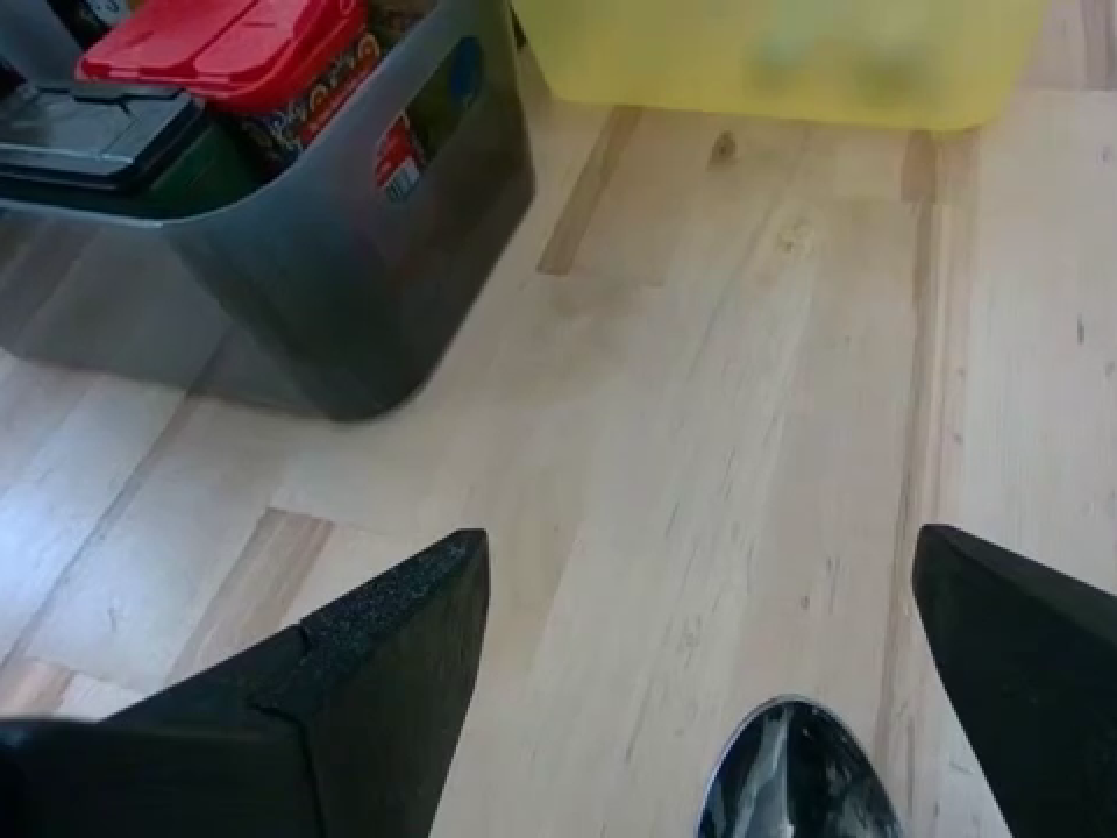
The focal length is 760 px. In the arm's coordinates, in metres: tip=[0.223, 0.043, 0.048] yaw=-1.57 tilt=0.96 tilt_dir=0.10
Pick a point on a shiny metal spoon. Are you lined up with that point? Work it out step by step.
Shiny metal spoon: at (797, 787)
Spot straight below the gripper: (727, 684)
Offset right in the image ≈ 0.012 m
Offset up in the image ≈ -0.025 m
Image right, in the arm's axes = (cos(yaw), sin(yaw)) = (cos(-1.57), sin(-1.57)) = (0.001, -1.000)
Image up, in the arm's axes = (-sin(yaw), cos(yaw)) = (1.000, 0.001)
Move = offset right × image right + offset up × image up = 0.012 × (0.001, -1.000) + (-0.025) × (1.000, 0.001) = (-0.025, -0.012) m
Target = tip + move = (0.223, 0.043) + (-0.025, -0.012) = (0.198, 0.031) m
Length of the move = √((-0.025)² + (-0.012)²) = 0.028 m
Lined up (within 0.02 m)? 0.028 ≥ 0.02, so no
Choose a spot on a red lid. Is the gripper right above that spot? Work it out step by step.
Red lid: at (243, 50)
Spot straight below the gripper: (727, 684)
Offset right in the image ≈ -0.099 m
Offset up in the image ≈ 0.125 m
Image right, in the arm's axes = (cos(yaw), sin(yaw)) = (cos(-1.57), sin(-1.57)) = (0.001, -1.000)
Image up, in the arm's axes = (-sin(yaw), cos(yaw)) = (1.000, 0.001)
Move = offset right × image right + offset up × image up = -0.099 × (0.001, -1.000) + 0.125 × (1.000, 0.001) = (0.125, 0.099) m
Target = tip + move = (0.223, 0.043) + (0.125, 0.099) = (0.348, 0.142) m
Length of the move = √(0.125² + 0.099²) = 0.159 m
Lined up (within 0.02 m)? 0.159 ≥ 0.02, so no
